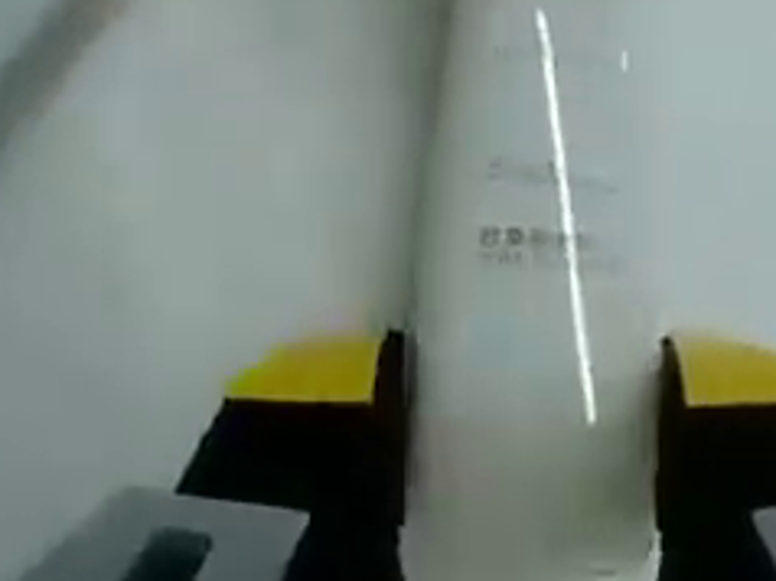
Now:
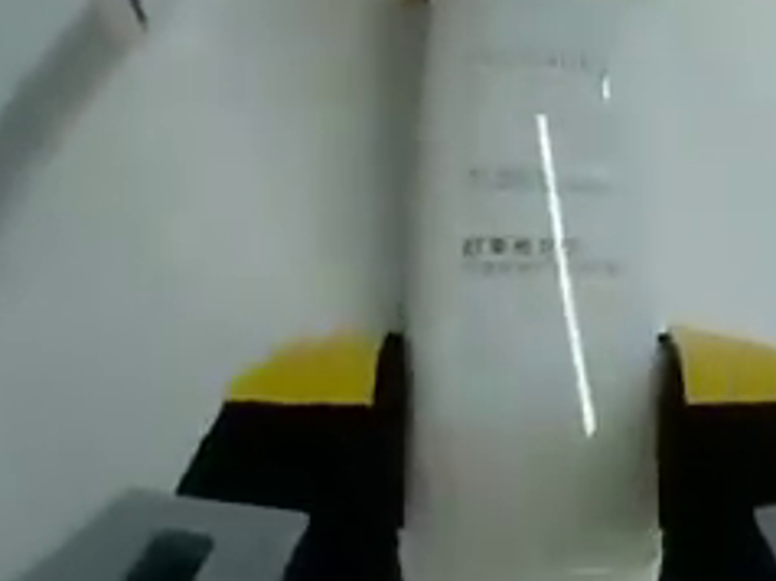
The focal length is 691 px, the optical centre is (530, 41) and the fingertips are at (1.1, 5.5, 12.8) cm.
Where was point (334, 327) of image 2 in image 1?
[334, 316]
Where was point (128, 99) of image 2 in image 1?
[119, 64]
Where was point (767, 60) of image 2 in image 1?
[741, 39]
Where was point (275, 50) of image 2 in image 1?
[267, 17]
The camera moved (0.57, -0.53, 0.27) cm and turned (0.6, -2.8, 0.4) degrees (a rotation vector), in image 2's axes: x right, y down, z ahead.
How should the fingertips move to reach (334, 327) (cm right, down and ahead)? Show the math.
Same point in image 1: (334, 316)
Lens distortion: large, but it has little effect on this depth
Corrected for the turn = (334, 316) rotated by (-0.6, 2.8, -0.4) degrees = (371, 322)
Shift in x = 371 - 334 = 37 px
Pixels from centre = 371 - 530 = -159 px
Depth = (focal length × move right - pixels from centre × move ahead) / shift = (691 × 0.57 - (-159) × 0.27) / 37 = (393.87 - (-42.93)) / 37 = 436.8 / 37 = 11.8 cm
Right of the camera ≈ -3.7 cm
Down from the camera ≈ 5.4 cm
Offset = (right, down, depth) - fingertips = (-3.7, 5.4, 11.8) - (1.1, 5.5, 12.8) = (-4.8, -0.1, -1.0) cm
Between the fingers? maybe
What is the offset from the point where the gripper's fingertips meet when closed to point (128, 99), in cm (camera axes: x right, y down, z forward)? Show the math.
Same point in image 1: (119, 64)
Lens distortion: large, but it has little effect on this depth
Corrected for the turn = (119, 64) rotated by (-0.6, 2.8, -0.4) degrees = (163, 73)
Shift in x = 163 - 128 = 35 px
Pixels from centre = 163 - 530 = -367 px
Depth = (focal length × move right - pixels from centre × move ahead) / shift = (691 × 0.57 - (-367) × 0.27) / 35 = (393.87 - (-99.09)) / 35 = 492.96 / 35 = 14.1 cm
Right of the camera ≈ -9.4 cm
Down from the camera ≈ 1.4 cm
Offset = (right, down, depth) - fingertips = (-9.4, 1.4, 14.1) - (1.1, 5.5, 12.8) = (-10.5, -4.1, 1.3) cm
Between the fingers? no
